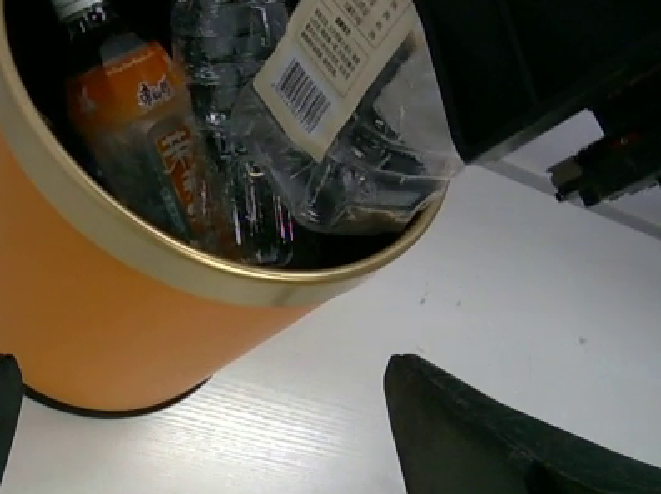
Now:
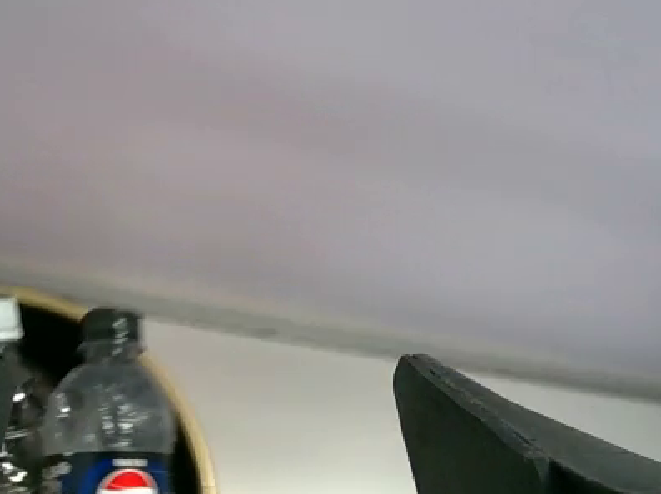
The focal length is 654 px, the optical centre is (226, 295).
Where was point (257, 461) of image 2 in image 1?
hidden
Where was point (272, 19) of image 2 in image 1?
out of view
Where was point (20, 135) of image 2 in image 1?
out of view
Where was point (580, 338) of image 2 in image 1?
hidden
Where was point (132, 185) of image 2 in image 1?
out of view
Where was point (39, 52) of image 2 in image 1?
out of view
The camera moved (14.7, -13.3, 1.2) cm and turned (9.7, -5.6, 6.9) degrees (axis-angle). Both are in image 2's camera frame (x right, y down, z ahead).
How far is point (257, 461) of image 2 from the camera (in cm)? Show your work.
Same point in image 1: hidden, so can't triangulate
Depth by eye ≈ 60.3 cm
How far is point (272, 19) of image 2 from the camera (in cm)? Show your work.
Same point in image 1: out of view, so can't triangulate
Depth by eye ≈ 42.5 cm
